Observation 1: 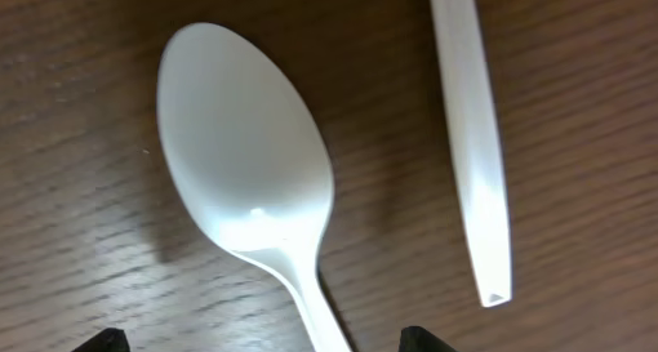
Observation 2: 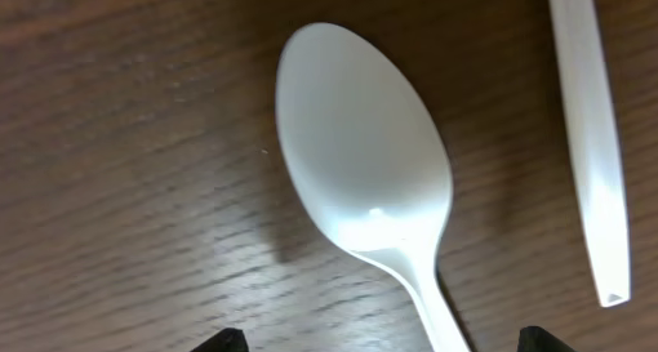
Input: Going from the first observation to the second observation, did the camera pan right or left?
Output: Left.
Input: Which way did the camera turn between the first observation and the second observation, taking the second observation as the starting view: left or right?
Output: Right.
